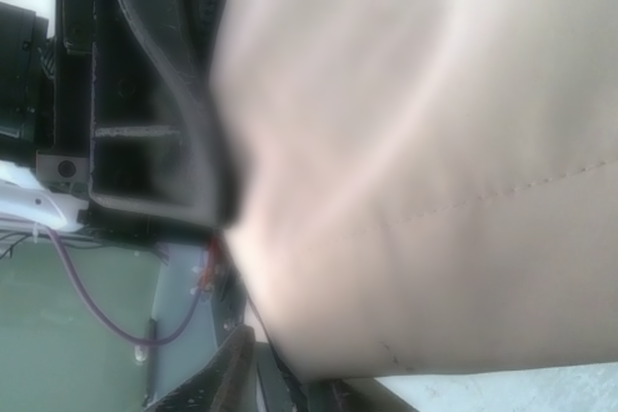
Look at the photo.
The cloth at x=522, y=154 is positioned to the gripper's right.
